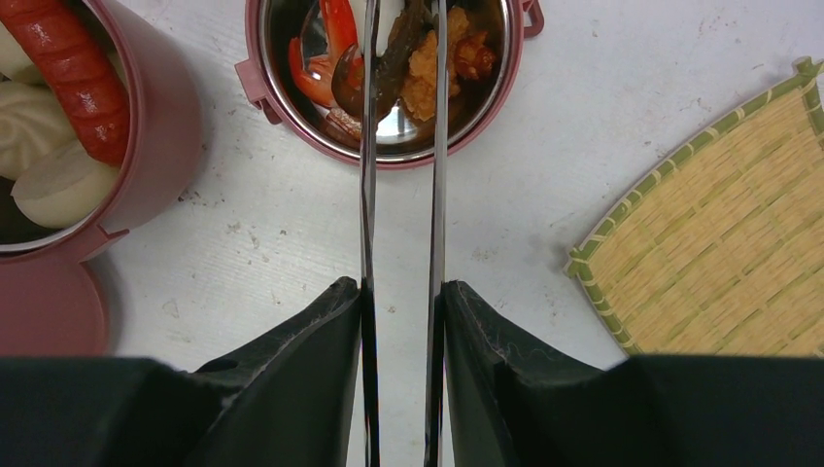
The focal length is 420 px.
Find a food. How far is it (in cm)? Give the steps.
Location: (64, 185)
Edges: (30, 219), (91, 158)
Size in pixels = √((91 - 30)² + (219 - 158)²) = 86 px
True size ≈ 4.1 cm
Depth = focal length · true size / size in pixels = 420 · 4.1 / 86 = 20.0 cm
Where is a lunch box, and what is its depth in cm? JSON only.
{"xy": [267, 73], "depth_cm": 21.9}
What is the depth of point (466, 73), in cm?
24.2
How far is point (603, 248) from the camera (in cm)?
29.7
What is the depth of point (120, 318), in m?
0.29
